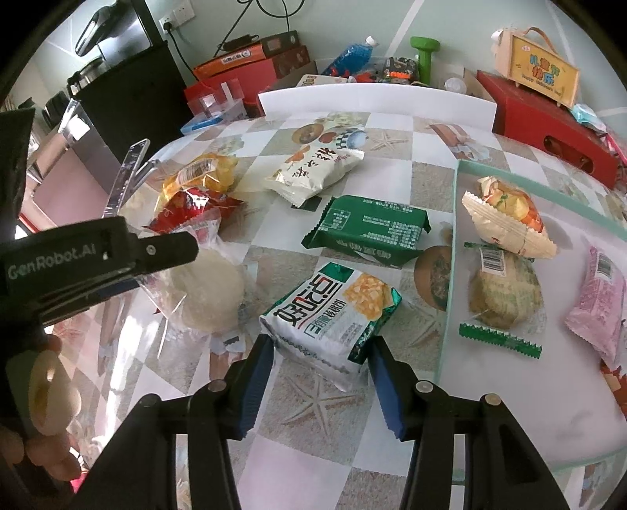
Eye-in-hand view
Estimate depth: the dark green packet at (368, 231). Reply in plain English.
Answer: The image puts the dark green packet at (368, 231) at a depth of 0.149 meters.
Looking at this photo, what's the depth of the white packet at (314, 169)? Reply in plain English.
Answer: Along the camera's viewing axis, the white packet at (314, 169) is 0.201 meters out.
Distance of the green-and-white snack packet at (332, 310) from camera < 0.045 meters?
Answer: no
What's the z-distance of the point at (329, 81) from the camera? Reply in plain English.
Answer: Relative to the camera, the point at (329, 81) sits at a depth of 0.370 meters.
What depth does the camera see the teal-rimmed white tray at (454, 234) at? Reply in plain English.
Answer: In this image, the depth of the teal-rimmed white tray at (454, 234) is roughly 0.141 meters.
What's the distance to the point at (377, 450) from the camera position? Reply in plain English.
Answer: In camera coordinates, the point at (377, 450) has a depth of 0.105 meters.
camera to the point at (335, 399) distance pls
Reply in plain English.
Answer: The range from the camera to the point at (335, 399) is 0.125 meters.
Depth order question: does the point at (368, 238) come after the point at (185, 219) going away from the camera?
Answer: no
